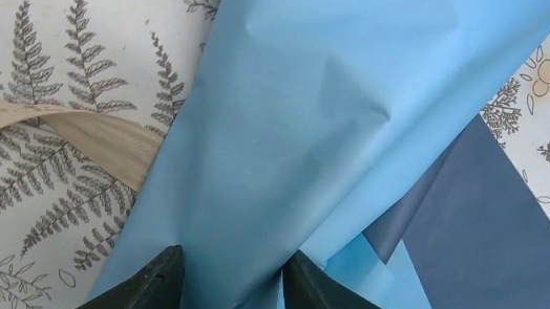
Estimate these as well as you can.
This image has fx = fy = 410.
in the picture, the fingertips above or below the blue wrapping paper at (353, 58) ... below
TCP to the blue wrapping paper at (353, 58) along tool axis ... 3.1cm
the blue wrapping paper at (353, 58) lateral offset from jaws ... right: 3.6cm
